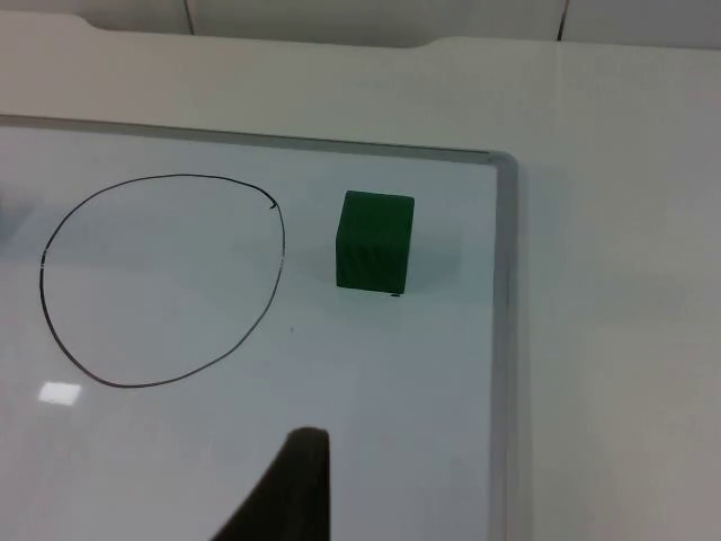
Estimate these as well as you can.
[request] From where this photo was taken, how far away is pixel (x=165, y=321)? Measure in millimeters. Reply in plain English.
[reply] It's about 472 millimetres away.
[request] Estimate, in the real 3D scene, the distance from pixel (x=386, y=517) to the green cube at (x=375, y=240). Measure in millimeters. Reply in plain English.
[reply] They're about 174 millimetres apart.
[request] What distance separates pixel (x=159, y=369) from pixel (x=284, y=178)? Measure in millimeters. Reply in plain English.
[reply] About 201 millimetres, straight-line.
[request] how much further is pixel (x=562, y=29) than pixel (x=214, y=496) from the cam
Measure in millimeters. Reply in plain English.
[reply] Roughly 327 millimetres.
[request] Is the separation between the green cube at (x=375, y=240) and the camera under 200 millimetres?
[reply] No
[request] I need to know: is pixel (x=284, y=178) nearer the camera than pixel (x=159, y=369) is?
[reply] No
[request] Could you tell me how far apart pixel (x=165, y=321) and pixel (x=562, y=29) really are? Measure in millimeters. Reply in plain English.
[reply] Approximately 512 millimetres.
